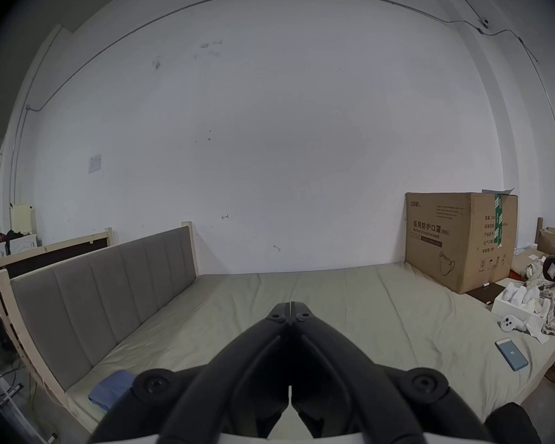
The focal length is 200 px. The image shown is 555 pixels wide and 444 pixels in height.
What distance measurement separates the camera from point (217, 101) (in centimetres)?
118.8

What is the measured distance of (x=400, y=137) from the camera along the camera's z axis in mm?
1125

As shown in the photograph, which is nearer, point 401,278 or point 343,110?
point 401,278

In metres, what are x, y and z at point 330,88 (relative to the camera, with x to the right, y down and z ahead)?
(0.354, -0.932, 1.127)

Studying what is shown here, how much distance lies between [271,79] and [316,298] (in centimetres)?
141.0

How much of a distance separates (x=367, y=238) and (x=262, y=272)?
0.74m

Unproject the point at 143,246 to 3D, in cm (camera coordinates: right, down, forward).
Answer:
(-61.6, 11.1, 76.6)

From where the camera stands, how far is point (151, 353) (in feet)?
1.58

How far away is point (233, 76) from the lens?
115.9 centimetres

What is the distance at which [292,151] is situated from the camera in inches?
47.06

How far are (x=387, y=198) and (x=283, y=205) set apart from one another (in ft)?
2.34

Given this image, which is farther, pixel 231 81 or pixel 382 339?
pixel 231 81

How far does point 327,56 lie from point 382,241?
4.709 ft

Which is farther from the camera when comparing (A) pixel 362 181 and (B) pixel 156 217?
(B) pixel 156 217

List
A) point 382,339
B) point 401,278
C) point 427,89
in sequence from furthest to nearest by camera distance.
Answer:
1. point 427,89
2. point 401,278
3. point 382,339

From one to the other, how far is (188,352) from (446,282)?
3.974ft

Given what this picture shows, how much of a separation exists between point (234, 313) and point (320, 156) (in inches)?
40.20

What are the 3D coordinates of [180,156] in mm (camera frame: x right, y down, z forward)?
(-694, -463, 1244)

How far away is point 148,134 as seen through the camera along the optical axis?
1243 mm

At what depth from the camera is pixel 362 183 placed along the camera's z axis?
118.8cm

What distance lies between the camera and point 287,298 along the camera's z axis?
891 millimetres

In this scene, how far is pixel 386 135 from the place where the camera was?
1.14m

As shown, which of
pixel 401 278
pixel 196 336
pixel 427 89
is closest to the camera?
pixel 196 336
